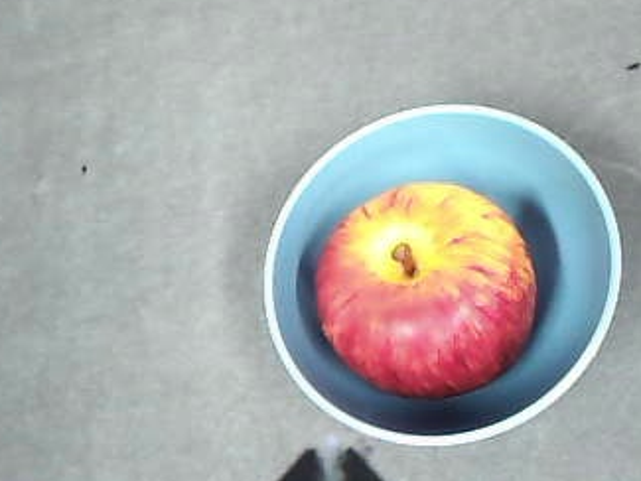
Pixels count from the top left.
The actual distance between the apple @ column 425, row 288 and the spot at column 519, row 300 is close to 1.3 inches.
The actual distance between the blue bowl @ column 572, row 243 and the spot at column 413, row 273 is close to 2.3 inches.
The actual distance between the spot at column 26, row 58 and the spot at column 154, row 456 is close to 8.6 inches.
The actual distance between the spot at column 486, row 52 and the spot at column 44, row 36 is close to 8.8 inches.
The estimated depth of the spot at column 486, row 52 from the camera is 15.2 inches.
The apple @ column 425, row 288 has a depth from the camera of 11.2 inches.
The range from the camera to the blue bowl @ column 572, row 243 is 12.2 inches.
